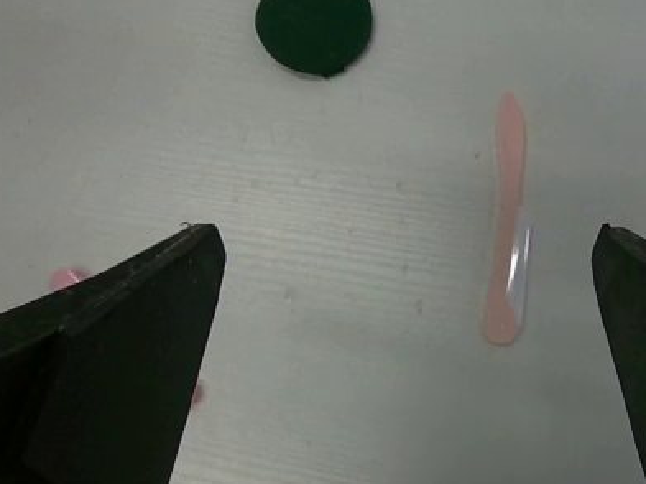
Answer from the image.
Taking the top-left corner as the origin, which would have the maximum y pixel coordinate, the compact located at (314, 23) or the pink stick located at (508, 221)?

the pink stick

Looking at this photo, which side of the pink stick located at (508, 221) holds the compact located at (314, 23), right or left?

left

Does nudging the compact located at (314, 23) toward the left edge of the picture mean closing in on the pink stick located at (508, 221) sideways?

no

